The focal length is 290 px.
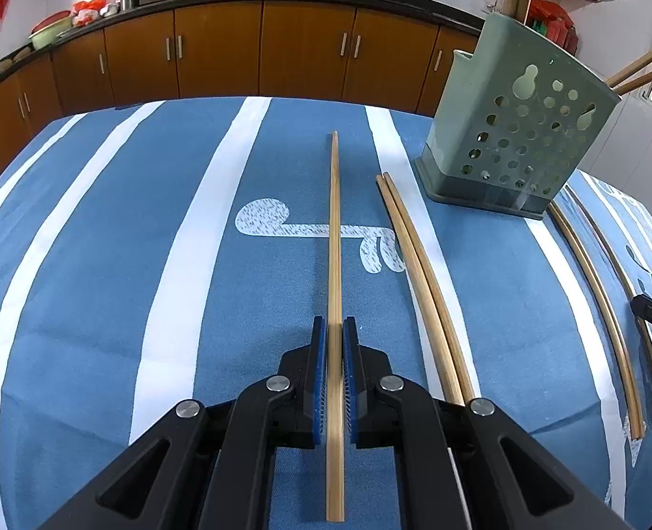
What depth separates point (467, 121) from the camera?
0.153 meters

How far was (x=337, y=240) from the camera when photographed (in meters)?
0.162

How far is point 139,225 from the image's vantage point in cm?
15.5

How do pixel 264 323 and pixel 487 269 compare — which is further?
pixel 487 269

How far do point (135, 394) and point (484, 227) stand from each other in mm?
239

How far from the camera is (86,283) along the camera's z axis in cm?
12.5

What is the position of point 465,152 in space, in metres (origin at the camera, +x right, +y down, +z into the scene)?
(0.093, -0.075, 0.170)

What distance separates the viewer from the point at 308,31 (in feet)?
2.986

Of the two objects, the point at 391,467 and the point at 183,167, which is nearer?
the point at 391,467

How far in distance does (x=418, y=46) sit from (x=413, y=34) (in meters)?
0.064

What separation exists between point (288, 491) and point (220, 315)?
0.084 m

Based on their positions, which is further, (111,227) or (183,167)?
(183,167)

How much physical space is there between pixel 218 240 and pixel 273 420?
11.5 centimetres

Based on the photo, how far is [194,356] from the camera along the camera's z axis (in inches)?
4.55

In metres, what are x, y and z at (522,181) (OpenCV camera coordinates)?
(0.154, -0.064, 0.184)

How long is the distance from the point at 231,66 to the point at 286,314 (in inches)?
50.68

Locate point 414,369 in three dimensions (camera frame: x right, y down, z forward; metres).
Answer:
(0.040, 0.049, 0.125)

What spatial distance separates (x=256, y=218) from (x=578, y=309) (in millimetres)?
239

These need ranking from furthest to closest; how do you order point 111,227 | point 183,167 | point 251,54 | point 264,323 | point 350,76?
1. point 350,76
2. point 251,54
3. point 183,167
4. point 111,227
5. point 264,323

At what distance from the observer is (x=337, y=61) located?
1.035m

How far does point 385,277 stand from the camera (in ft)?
0.509

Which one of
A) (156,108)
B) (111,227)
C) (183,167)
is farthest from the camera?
(156,108)

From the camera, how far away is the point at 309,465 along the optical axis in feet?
0.311
